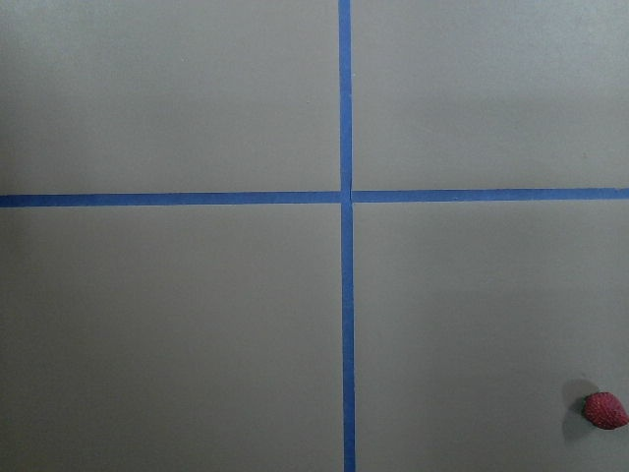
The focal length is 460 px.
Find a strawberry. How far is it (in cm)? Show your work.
Location: (603, 410)
Endpoints: (605, 392), (605, 429)
Size in pixels = 429 - 392 = 37 px
Actual size: about 2.9 cm
Depth = focal length * actual size / size in pixels = 460 * 2.9 / 37 = 36.1 cm
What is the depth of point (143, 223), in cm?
38.1
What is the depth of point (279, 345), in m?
0.389
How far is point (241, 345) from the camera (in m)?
0.388
